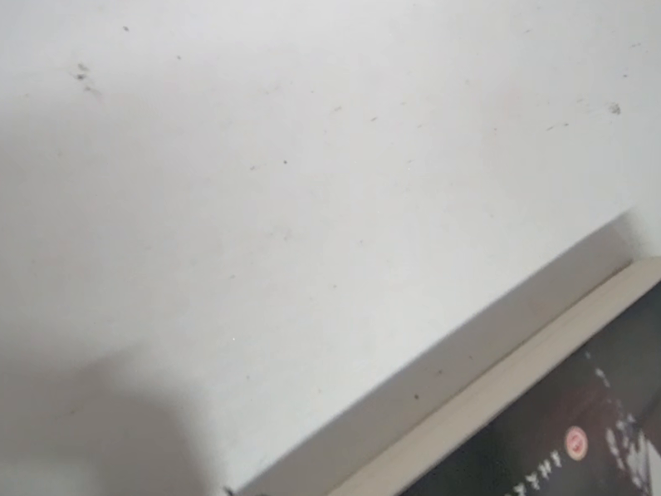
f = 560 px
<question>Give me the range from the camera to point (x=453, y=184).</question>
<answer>136 millimetres</answer>
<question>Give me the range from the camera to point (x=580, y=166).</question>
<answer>158 millimetres</answer>
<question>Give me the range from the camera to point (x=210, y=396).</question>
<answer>104 millimetres</answer>
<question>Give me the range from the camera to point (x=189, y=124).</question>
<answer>107 millimetres</answer>
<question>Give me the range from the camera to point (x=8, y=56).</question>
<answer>92 millimetres</answer>
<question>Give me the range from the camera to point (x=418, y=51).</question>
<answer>135 millimetres</answer>
